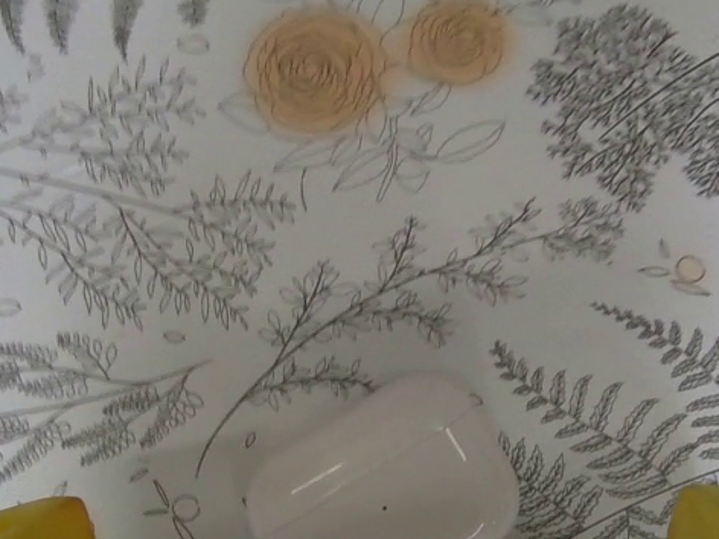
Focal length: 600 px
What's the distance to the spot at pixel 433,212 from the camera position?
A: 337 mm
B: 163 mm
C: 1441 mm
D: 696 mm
B
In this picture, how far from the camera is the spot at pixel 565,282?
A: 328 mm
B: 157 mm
B
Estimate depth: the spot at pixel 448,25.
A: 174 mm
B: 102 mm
A
